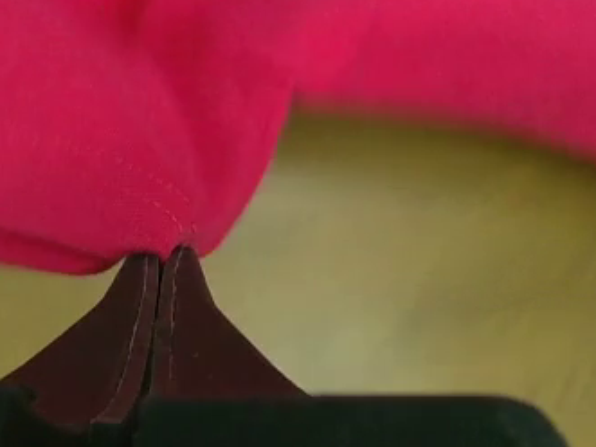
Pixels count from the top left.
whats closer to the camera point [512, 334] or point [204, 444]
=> Point [204, 444] sits closer.
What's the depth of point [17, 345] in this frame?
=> I'd say 296 mm.
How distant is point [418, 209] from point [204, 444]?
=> Around 300 mm.
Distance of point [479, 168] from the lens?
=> That's 332 mm.
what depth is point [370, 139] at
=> It's 322 mm away.
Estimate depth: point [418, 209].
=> Around 326 mm.
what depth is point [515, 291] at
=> About 333 mm from the camera.
